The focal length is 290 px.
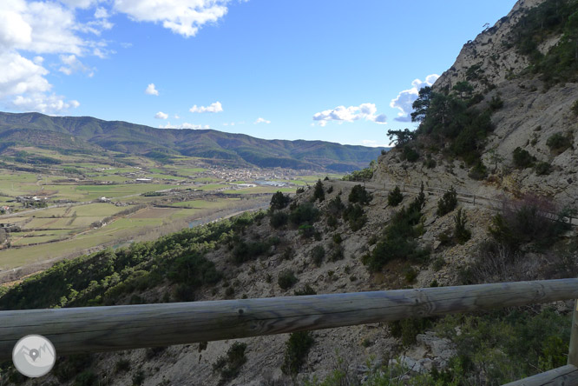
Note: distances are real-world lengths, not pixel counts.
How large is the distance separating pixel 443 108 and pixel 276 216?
1779 centimetres

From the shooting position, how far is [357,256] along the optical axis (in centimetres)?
1523

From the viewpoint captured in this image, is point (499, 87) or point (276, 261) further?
point (499, 87)

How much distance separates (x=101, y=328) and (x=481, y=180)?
2213 centimetres

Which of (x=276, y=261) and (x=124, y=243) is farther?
(x=124, y=243)

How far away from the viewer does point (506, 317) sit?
607cm

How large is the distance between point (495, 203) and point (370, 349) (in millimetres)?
10698

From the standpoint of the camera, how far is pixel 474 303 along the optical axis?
1.90m

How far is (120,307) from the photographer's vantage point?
49.6 inches

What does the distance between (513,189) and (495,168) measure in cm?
288

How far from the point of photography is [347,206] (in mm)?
22344

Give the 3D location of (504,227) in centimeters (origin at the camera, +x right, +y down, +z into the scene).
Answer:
(746, 119, 997)

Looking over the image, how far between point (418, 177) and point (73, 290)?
34524 millimetres

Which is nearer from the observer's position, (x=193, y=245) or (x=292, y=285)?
(x=292, y=285)

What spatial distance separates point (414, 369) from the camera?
17.6 feet

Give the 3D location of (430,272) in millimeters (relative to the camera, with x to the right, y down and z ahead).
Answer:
(5348, 2993, 10859)

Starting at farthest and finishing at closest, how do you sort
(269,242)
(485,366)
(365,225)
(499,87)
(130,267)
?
1. (130,267)
2. (499,87)
3. (269,242)
4. (365,225)
5. (485,366)

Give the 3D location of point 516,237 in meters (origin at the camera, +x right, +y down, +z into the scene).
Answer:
(7.71, 1.51, 9.75)

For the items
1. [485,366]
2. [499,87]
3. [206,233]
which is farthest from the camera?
[206,233]

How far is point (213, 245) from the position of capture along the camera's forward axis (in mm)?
26875

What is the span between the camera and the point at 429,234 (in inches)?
539

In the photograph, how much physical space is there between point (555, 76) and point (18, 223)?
362ft

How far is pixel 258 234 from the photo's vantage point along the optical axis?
24.7m
